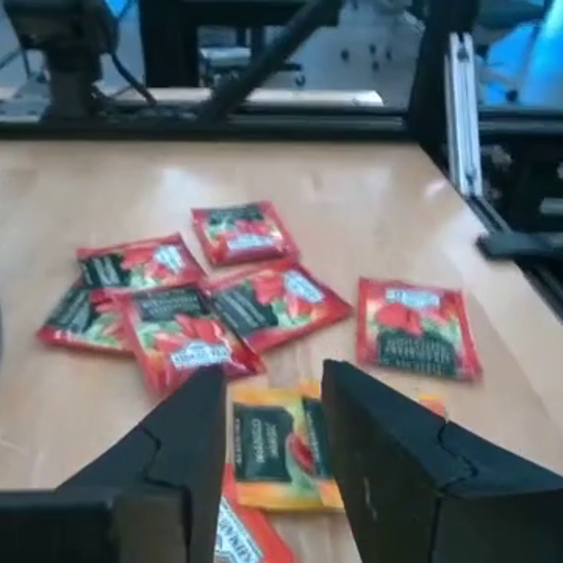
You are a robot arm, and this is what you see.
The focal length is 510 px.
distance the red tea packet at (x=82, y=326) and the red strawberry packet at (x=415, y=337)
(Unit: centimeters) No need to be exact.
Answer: Looks like 19 centimeters.
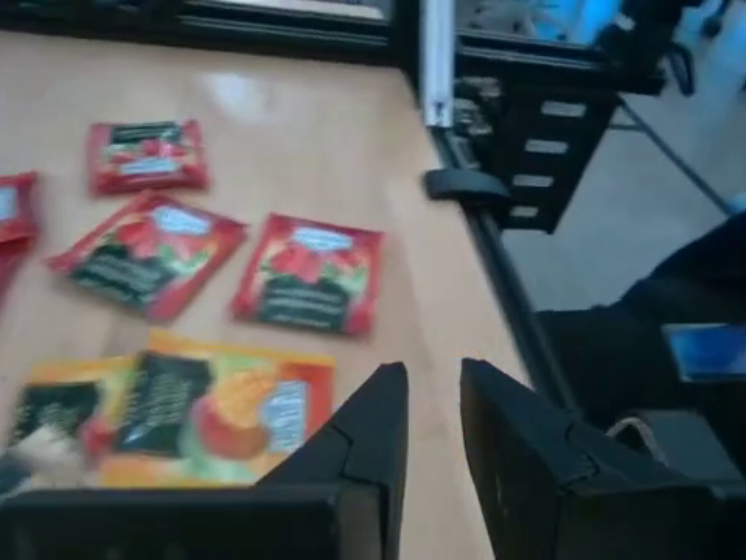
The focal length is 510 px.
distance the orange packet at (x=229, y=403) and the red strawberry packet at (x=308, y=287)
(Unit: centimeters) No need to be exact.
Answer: Looks like 7 centimeters.
